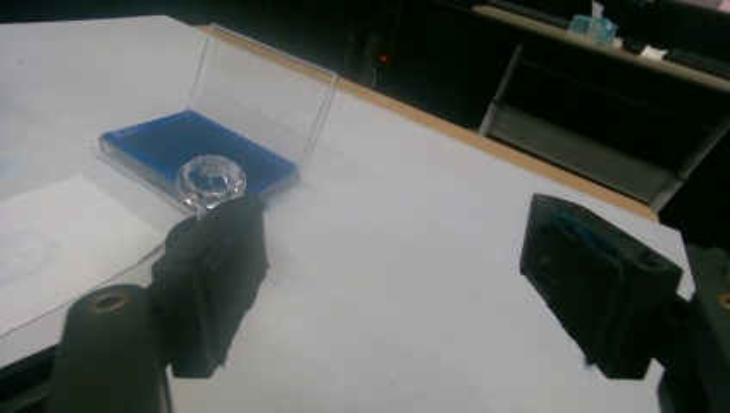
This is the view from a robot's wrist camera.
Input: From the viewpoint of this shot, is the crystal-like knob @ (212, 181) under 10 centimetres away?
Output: nope
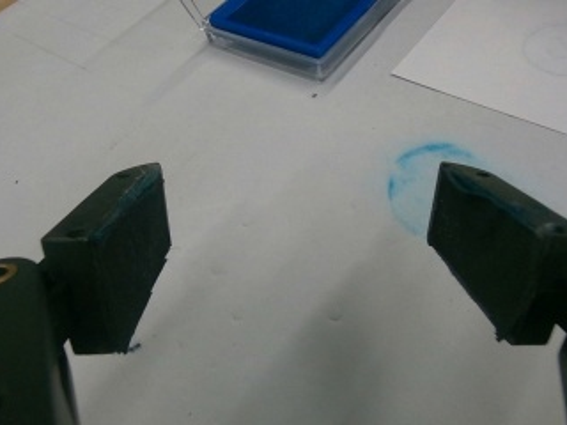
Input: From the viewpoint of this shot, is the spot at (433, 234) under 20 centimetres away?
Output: yep
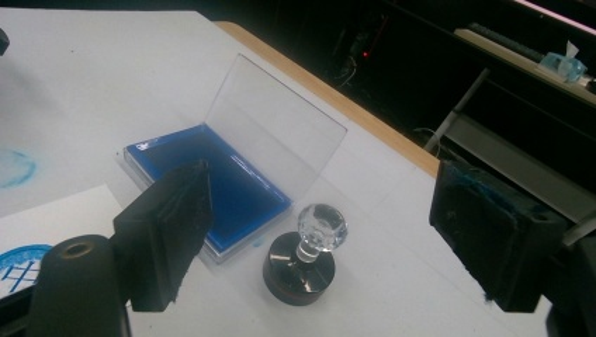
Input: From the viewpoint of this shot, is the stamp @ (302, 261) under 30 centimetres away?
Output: yep
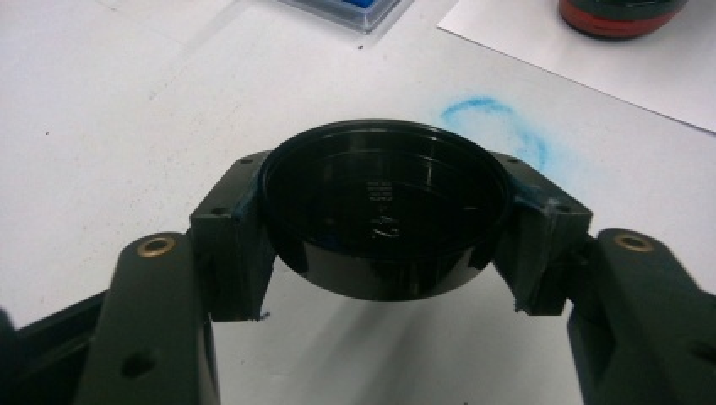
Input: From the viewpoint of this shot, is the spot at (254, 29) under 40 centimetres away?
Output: yep
